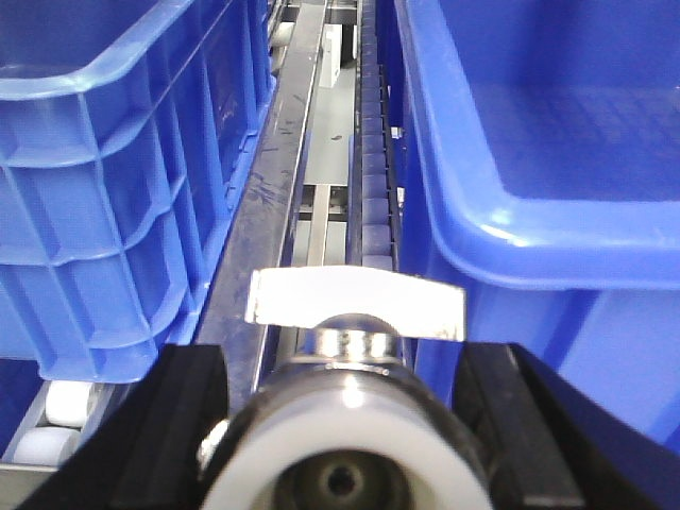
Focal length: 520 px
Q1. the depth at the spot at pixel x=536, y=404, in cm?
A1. 8.9

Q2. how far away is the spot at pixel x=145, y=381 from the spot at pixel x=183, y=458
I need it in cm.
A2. 2.2

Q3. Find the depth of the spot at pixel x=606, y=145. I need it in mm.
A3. 469

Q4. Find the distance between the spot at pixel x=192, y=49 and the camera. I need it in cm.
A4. 30.0

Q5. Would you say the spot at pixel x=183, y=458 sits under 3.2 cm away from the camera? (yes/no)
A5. No

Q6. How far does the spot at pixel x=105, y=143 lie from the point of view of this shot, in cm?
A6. 21.1

